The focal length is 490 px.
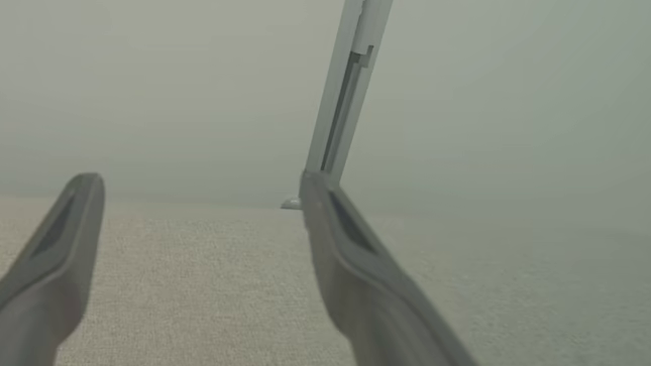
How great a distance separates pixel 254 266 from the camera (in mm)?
378

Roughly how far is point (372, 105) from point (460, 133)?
0.170 meters

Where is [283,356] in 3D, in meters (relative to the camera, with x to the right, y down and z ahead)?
(-0.026, 0.103, 0.299)

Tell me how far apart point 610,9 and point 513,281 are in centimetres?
61.0

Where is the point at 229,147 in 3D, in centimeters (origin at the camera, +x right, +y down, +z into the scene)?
(-14.3, -5.2, 73.3)

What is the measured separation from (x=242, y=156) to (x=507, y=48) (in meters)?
0.448

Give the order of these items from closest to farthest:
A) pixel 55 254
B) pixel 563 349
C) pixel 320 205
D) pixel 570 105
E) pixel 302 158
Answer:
pixel 55 254 → pixel 320 205 → pixel 563 349 → pixel 302 158 → pixel 570 105

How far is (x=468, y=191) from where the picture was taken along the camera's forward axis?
94.4 cm

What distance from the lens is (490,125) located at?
89.5cm

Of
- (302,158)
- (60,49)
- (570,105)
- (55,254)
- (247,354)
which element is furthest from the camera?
(570,105)

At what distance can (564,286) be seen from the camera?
0.483 metres

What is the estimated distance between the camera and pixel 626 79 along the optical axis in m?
0.941

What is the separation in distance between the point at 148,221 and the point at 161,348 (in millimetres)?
154

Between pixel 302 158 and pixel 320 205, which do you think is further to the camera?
pixel 302 158

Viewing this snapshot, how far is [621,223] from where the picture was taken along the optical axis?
109.6 centimetres

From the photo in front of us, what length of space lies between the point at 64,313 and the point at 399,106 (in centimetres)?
78.1

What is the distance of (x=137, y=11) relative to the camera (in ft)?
1.955

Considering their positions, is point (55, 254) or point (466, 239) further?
point (466, 239)

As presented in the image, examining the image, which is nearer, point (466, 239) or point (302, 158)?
point (466, 239)

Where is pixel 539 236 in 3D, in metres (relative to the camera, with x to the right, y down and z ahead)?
(0.224, 0.056, 0.595)

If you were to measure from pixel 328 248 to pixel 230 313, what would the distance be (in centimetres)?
25.2

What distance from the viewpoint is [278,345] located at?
30.5 cm

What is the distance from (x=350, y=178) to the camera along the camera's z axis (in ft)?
2.791
